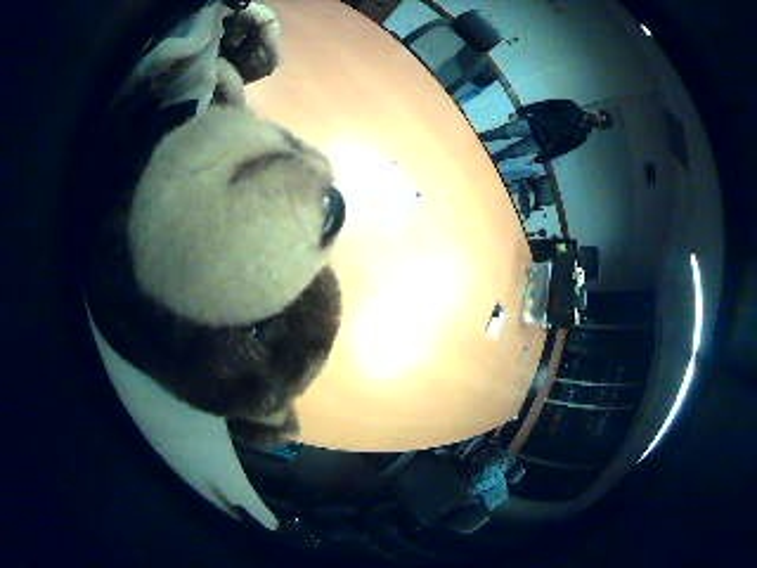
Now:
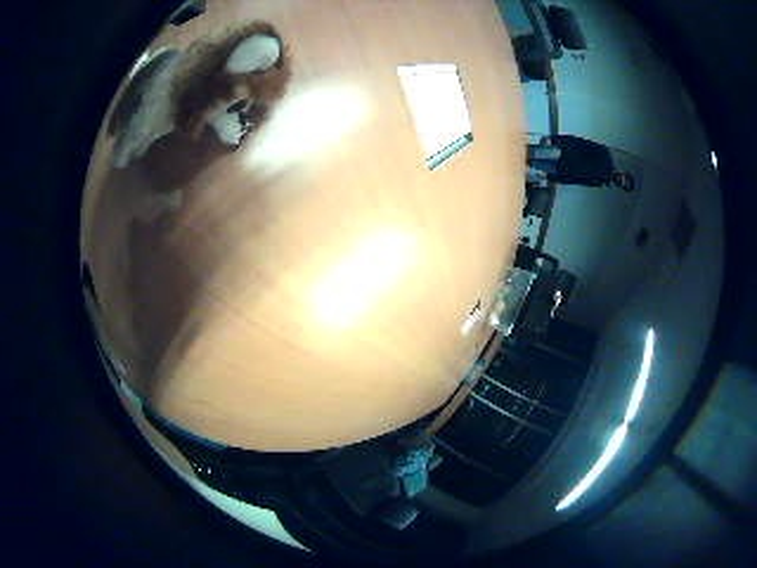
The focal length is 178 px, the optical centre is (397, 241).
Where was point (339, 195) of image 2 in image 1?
[348, 260]
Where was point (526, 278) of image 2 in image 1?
[546, 268]
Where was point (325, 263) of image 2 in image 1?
[350, 292]
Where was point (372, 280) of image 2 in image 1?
[379, 297]
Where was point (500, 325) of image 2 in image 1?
[533, 320]
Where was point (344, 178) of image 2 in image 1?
[348, 252]
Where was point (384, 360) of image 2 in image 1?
[409, 356]
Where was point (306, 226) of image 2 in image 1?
[337, 276]
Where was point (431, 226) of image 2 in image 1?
[408, 259]
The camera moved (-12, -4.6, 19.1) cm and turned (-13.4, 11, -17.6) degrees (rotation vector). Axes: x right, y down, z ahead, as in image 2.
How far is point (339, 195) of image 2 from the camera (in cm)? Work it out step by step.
Same point in image 1: (348, 260)
Lens distortion: small
With the camera's turn undone = (348, 260) rotated by (13.4, -11, 17.6) degrees = (311, 196)
Parallax in x = 311 - 339 = -28 px
Pixels from centre = 311 - 397 = -86 px
Depth = (focal length * move right - pixels from centre * move ahead) / parallax = (178 * (-12) - (-86) * 19.1) / (-28) = (-2136 - (-1642.6)) / (-28) = -493.4 / (-28) = 17.6 cm
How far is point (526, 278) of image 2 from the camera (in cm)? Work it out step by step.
Same point in image 1: (546, 268)
Lens distortion: too large to triangulate
Estimated depth: about 98.9 cm
